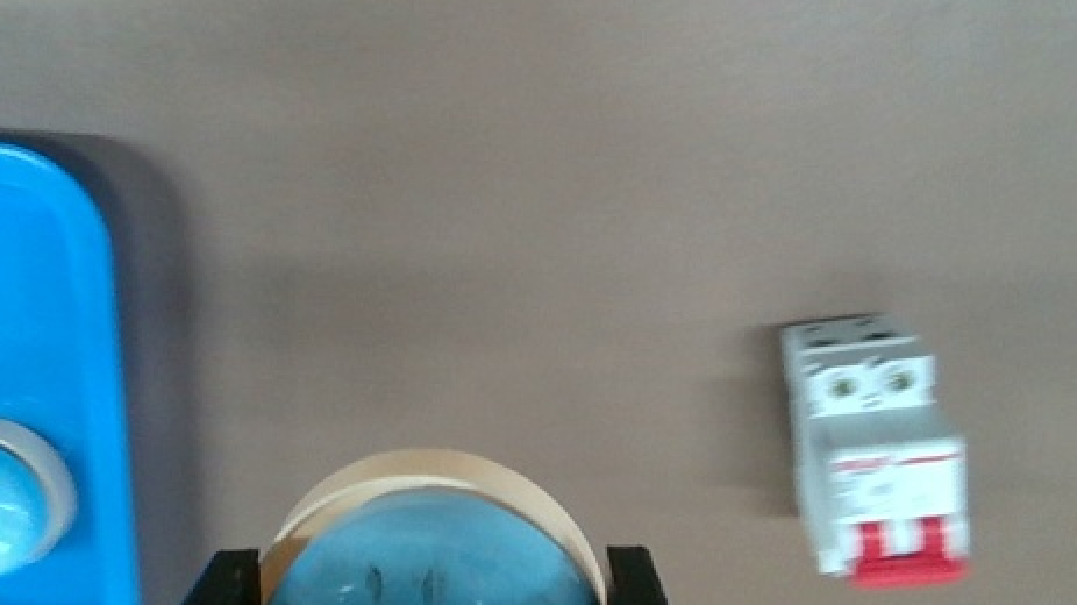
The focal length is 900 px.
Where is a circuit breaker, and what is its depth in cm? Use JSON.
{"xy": [873, 445], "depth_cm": 26.6}
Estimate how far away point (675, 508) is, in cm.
34.7
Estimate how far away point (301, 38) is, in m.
0.311
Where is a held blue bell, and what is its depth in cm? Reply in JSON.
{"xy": [438, 568], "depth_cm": 13.5}
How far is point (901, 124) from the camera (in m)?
0.295
